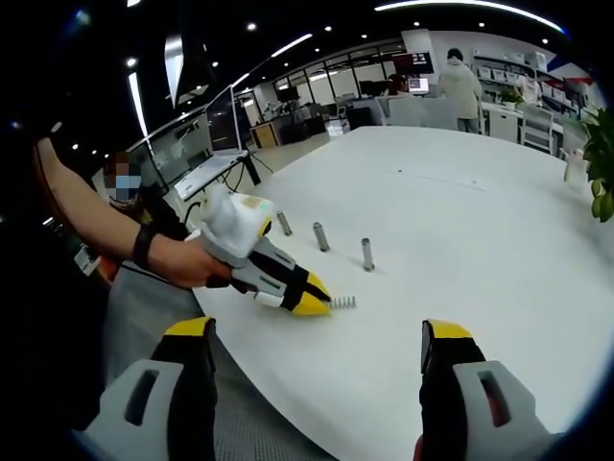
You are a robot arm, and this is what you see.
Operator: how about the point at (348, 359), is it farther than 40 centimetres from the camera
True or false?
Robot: false
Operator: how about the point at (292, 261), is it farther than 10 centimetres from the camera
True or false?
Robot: true
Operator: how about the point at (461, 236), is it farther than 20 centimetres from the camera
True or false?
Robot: true
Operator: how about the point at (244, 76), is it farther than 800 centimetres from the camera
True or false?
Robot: false
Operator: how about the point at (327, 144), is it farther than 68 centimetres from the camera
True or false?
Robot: true
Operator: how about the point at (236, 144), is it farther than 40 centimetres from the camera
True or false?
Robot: true
